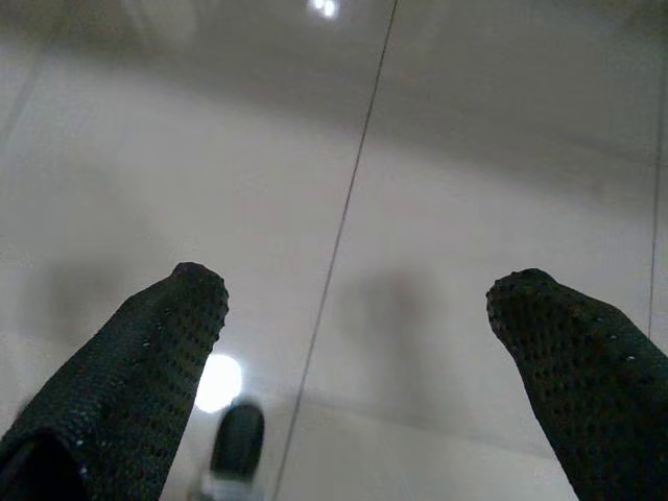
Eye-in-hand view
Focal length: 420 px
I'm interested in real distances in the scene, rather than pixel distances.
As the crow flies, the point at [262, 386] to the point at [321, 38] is 644 mm.
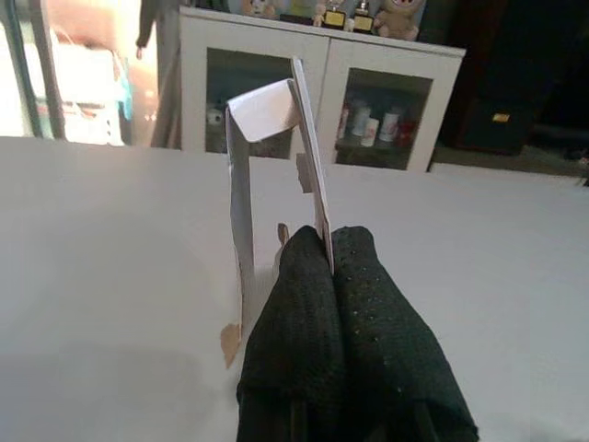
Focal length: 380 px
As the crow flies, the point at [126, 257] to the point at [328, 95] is 765 mm.
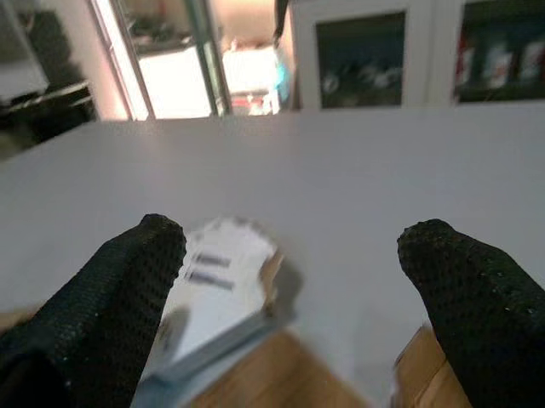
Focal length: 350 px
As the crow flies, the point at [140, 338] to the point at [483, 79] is 1031 mm.
